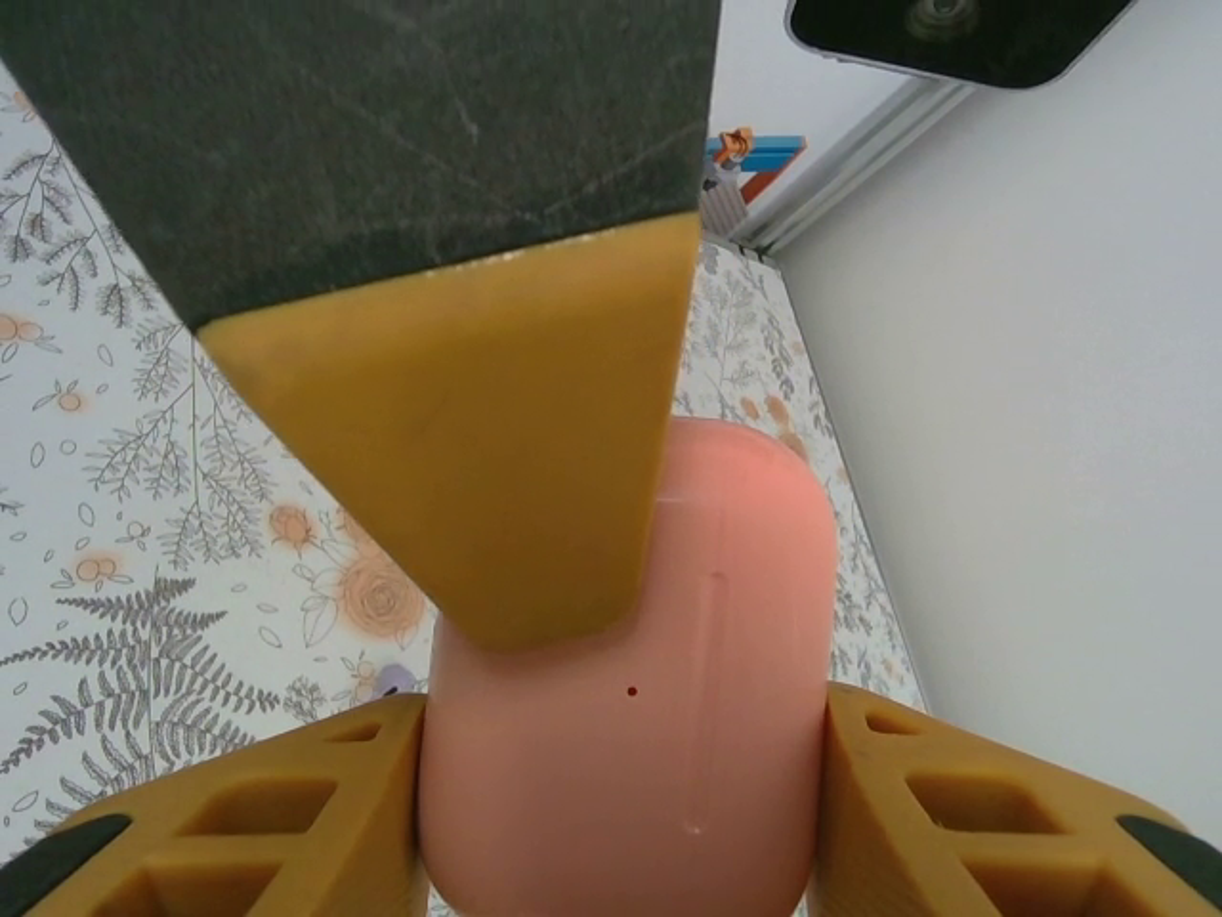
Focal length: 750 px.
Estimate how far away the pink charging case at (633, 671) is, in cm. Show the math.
Physical size ≈ 4.3 cm
Edges: (435, 656), (825, 687)
Apparent size = √((825 - 435)² + (687 - 656)²) = 391 px
Depth = focal length · physical size / apparent size = 750 · 4.3 / 391 = 8.2 cm
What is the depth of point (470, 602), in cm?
7.2
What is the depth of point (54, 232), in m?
0.36
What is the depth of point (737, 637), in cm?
7.9
